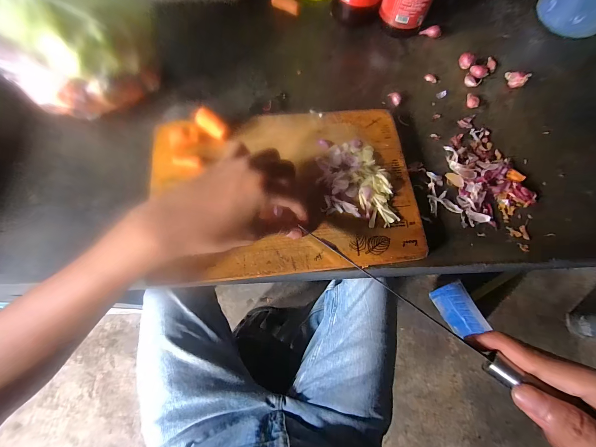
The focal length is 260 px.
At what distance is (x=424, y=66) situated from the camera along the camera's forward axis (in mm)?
385

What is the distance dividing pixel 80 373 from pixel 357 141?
123.4 cm

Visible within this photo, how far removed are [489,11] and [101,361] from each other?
143.8cm

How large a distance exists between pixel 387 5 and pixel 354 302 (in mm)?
506

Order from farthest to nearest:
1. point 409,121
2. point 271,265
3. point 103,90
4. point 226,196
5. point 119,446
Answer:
point 119,446 → point 409,121 → point 103,90 → point 271,265 → point 226,196

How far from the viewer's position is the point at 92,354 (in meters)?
0.951

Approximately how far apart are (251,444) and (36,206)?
1.385 ft

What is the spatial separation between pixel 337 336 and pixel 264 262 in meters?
0.326

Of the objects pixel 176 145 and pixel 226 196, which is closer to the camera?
pixel 226 196

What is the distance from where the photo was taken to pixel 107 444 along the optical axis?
2.862ft

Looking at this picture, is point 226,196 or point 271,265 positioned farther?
point 271,265

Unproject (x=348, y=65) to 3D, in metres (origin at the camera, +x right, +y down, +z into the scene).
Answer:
(0.074, -0.233, 0.382)

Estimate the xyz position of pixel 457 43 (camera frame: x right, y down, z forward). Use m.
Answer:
(0.245, -0.276, 0.397)

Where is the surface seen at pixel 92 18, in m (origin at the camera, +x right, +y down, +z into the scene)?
(-0.202, -0.202, 0.256)

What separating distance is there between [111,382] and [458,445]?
48.82 inches

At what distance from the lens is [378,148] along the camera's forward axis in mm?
318

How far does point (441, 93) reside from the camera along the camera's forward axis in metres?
0.368

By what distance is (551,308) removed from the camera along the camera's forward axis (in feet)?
3.446

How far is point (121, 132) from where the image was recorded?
0.329 metres

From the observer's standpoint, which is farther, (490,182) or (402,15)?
(402,15)

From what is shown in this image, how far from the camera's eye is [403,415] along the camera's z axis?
3.017ft

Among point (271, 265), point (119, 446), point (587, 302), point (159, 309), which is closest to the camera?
point (271, 265)

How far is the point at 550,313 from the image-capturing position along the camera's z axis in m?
1.054
